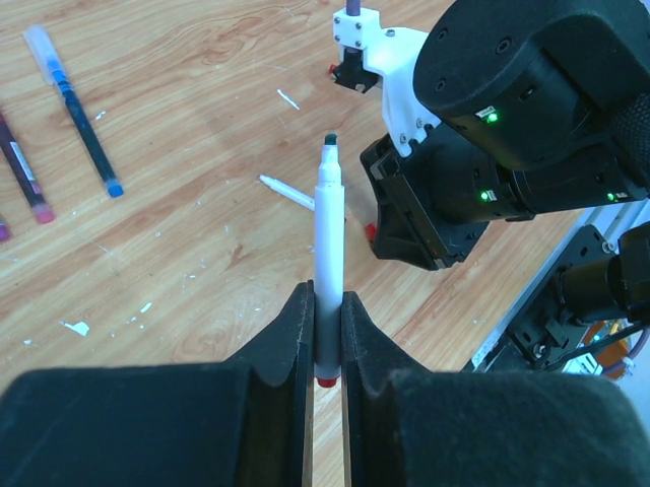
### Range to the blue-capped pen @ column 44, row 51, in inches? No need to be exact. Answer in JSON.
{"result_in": 11}

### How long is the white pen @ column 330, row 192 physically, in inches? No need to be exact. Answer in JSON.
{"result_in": 3}

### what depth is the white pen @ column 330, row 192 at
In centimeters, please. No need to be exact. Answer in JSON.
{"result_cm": 12}

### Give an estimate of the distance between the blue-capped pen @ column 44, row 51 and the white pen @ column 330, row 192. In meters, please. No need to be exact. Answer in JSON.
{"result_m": 0.30}

